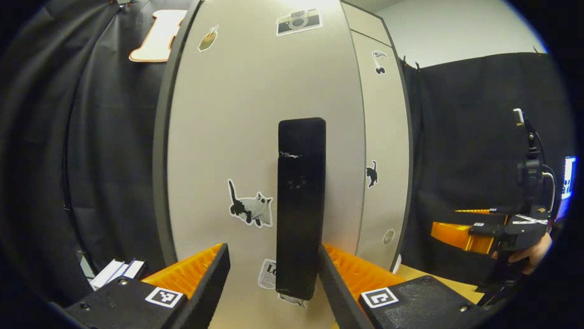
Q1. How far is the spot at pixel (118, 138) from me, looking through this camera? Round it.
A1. It's 0.43 meters away.

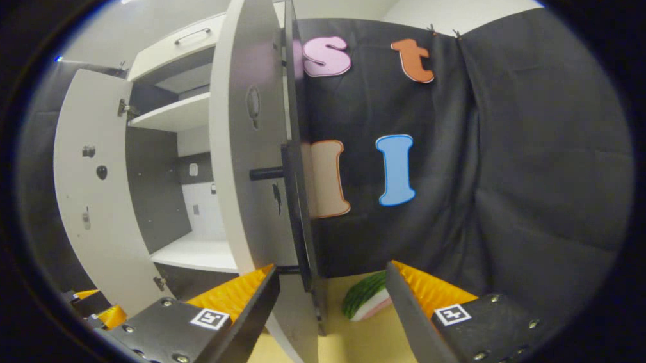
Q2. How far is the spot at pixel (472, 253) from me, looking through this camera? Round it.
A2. It's 0.77 meters away.

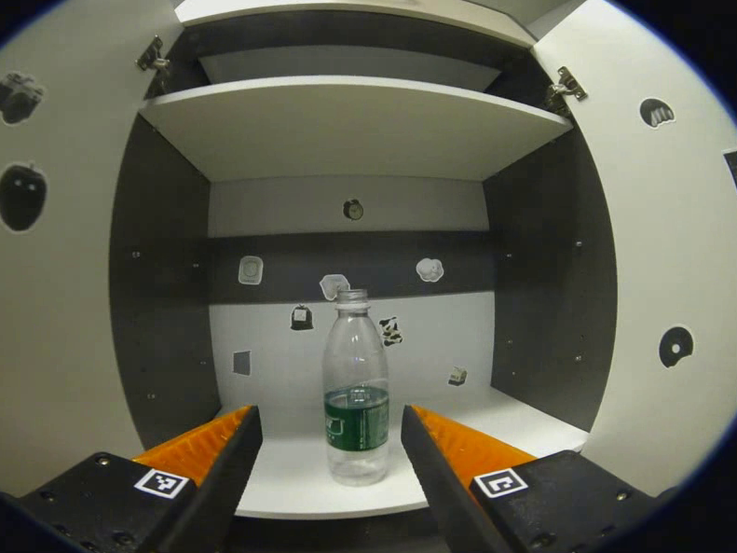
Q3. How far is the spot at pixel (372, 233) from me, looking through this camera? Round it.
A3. It's 0.47 meters away.

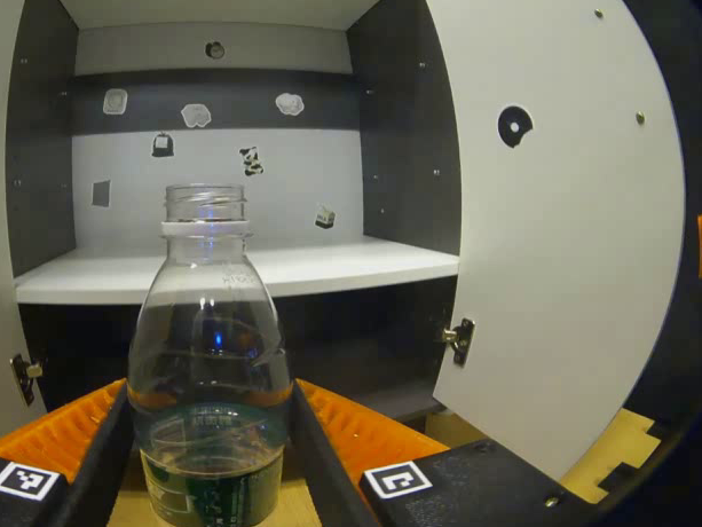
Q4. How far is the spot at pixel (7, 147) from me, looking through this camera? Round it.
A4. It's 0.20 meters away.

